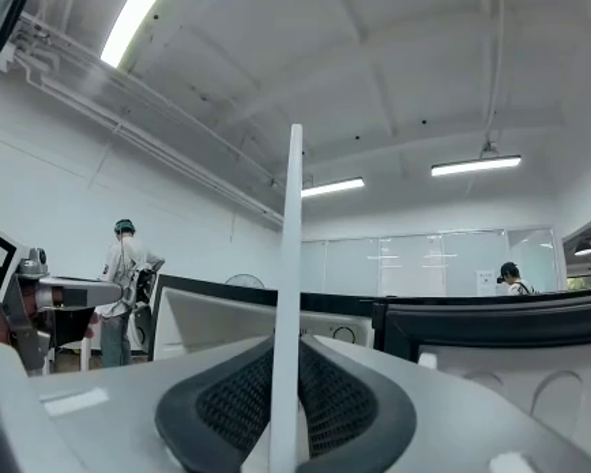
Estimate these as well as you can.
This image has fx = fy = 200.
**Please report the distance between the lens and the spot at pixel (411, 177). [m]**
Approx. 3.91 m

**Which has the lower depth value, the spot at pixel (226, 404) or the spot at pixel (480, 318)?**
The spot at pixel (226, 404)

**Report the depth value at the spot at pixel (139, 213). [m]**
Approx. 2.59 m

